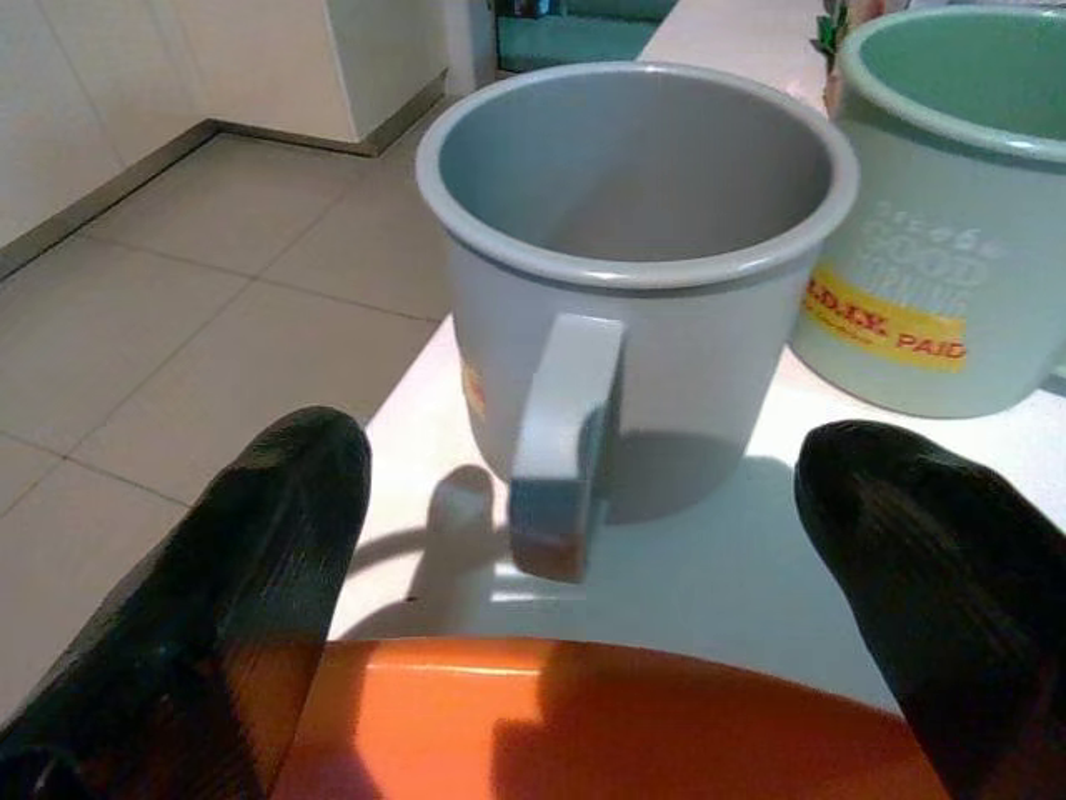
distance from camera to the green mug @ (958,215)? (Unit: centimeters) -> 14.1 centimeters.
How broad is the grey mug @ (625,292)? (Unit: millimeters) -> 70 millimeters.
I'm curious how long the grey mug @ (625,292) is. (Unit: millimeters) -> 104 millimeters.
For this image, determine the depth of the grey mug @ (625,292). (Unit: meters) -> 0.108 meters.
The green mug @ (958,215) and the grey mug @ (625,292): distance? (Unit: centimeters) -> 8.4 centimeters.
